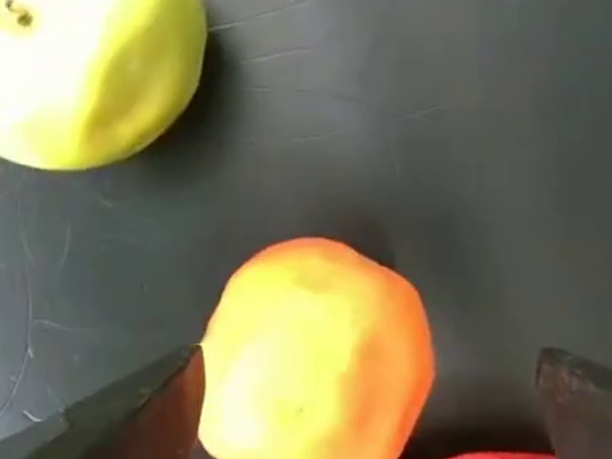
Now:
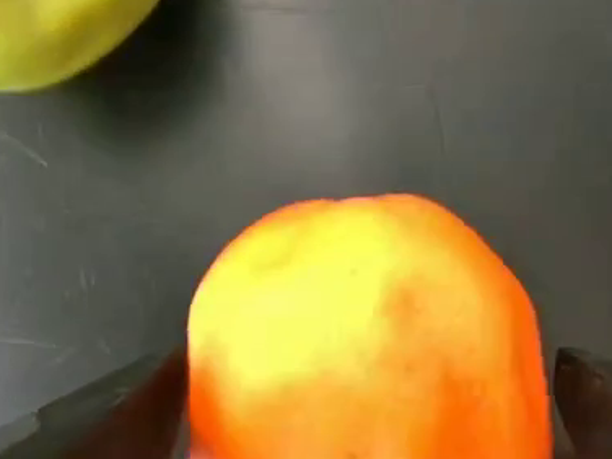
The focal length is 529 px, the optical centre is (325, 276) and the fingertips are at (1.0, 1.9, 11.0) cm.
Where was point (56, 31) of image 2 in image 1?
[126, 142]
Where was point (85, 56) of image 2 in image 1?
[142, 144]
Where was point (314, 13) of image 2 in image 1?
[321, 94]
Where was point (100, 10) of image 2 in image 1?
[153, 125]
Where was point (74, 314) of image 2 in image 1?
[127, 310]
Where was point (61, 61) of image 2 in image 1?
[126, 151]
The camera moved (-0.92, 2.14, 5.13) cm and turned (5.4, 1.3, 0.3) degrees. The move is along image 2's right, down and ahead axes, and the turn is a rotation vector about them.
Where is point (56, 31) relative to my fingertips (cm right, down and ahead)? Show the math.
In image 1: (126, 142)
Lens distortion: small
With the camera's turn undone = (126, 142) rotated by (-5.4, -1.3, -0.3) degrees = (116, 194)
Disparity in y = 194 - 31 = 163 px
Pixels from centre = 194 - 276 = -82 px
Depth = (focal length × move down - pixels from centre × move ahead) / disparity = (529 × 2.14 - (-82) × 5.13) / 163 = (1132.06 - (-420.66)) / 163 = 1552.72 / 163 = 9.5 cm
Right of the camera = (x - centre x) × depth / focal length = (56 - 325) × 9.5 / 529 = -4.8 cm
Down from the camera = (y - centre y) × depth / focal length = (31 - 276) × 9.5 / 529 = -4.4 cm
Offset = (right, down, depth) - fingertips = (-4.8, -4.4, 9.5) - (1.0, 1.9, 11.0) = (-5.8, -6.3, -1.5) cm
Between the fingers? no
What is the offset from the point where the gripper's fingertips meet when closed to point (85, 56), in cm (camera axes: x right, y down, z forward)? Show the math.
In image 1: (142, 144)
Lens distortion: small
With the camera's turn undone = (142, 144) rotated by (-5.4, -1.3, -0.3) degrees = (131, 196)
Disparity in y = 196 - 56 = 140 px
Pixels from centre = 196 - 276 = -80 px
Depth = (focal length × move down - pixels from centre × move ahead) / disparity = (529 × 2.14 - (-80) × 5.13) / 140 = (1132.06 - (-410.4)) / 140 = 1542.46 / 140 = 11.0 cm
Right of the camera = (x - centre x) × depth / focal length = (85 - 325) × 11.0 / 529 = -5.0 cm
Down from the camera = (y - centre y) × depth / focal length = (56 - 276) × 11.0 / 529 = -4.6 cm
Offset = (right, down, depth) - fingertips = (-5.0, -4.6, 11.0) - (1.0, 1.9, 11.0) = (-6.0, -6.5, 0.0) cm
Between the fingers? no
